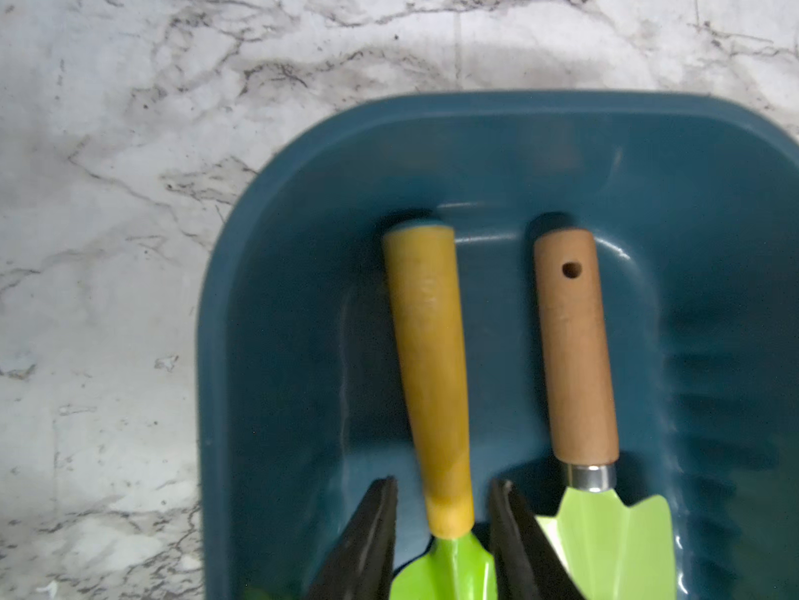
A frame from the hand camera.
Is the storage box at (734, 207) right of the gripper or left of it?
right
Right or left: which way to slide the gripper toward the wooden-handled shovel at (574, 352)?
right
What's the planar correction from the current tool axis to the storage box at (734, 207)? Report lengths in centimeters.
right 9.1 cm / up 6.7 cm
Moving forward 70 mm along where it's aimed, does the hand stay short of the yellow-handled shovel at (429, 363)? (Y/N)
N
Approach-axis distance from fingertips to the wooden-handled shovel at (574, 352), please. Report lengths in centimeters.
about 4.0 cm
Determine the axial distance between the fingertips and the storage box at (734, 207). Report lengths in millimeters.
about 44 mm
